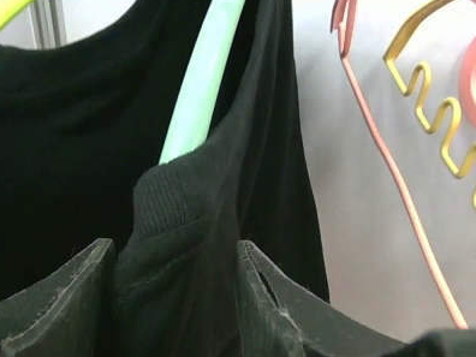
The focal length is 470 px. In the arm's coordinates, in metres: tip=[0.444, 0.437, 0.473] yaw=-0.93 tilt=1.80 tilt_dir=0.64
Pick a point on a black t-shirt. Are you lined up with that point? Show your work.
Black t-shirt: pixel (6, 158)
Spot straight below the gripper: (173, 253)
Gap right in the picture: about -0.067 m
Gap up in the picture: about 0.047 m
Picture right, in the arm's axes = (cos(yaw), sin(yaw)) = (cos(-0.93), sin(-0.93)) = (0.598, -0.802)
Picture up, in the arm's axes = (-sin(yaw), cos(yaw)) = (0.802, 0.598)
Move = gap right * picture right + gap up * picture up = -0.067 * (0.598, -0.802) + 0.047 * (0.802, 0.598) = (-0.002, 0.082) m
New position = tip + move = (0.444, 0.437) + (-0.002, 0.082) = (0.442, 0.519) m
Distance to move = sqrt((-0.002)^2 + 0.082^2) = 0.082 m
Lined up (within 0.02 m)? 0.082 >= 0.02, so no
